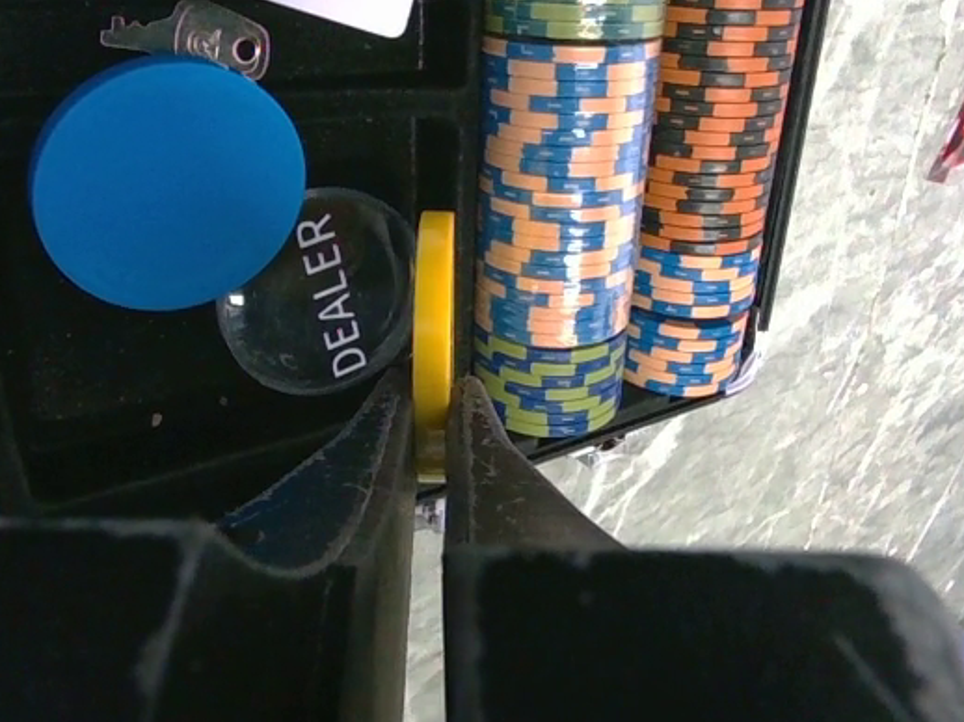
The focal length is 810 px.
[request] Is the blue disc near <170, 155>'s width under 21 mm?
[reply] no
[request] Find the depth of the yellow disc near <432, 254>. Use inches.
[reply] 5.1 in
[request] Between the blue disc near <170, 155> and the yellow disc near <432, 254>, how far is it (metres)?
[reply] 0.053 m
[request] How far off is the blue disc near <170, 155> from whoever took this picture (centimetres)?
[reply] 14.4 cm
